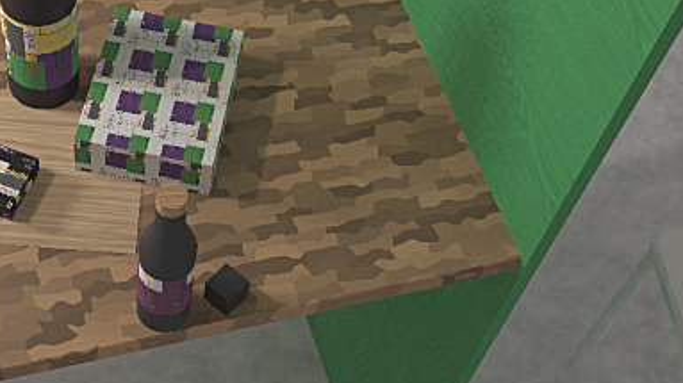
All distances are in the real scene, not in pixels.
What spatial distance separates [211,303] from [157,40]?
34.0 centimetres

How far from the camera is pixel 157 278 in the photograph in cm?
121.3

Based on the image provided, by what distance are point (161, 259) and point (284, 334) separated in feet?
3.97

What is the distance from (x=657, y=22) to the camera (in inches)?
43.23

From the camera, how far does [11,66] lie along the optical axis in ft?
4.58

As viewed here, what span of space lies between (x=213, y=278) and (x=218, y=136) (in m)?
0.17

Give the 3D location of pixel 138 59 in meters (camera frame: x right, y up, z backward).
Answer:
(-0.243, 0.159, -1.431)

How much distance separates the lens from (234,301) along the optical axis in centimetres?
132.3

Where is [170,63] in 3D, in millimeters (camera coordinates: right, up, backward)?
(-205, 154, -1436)

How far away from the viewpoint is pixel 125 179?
140.9cm

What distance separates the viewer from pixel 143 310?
1286 millimetres

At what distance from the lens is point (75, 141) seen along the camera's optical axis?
1358mm

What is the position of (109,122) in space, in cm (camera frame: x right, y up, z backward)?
(-26.7, 8.0, -137.5)

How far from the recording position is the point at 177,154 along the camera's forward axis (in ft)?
4.48

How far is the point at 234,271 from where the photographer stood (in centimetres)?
132.7
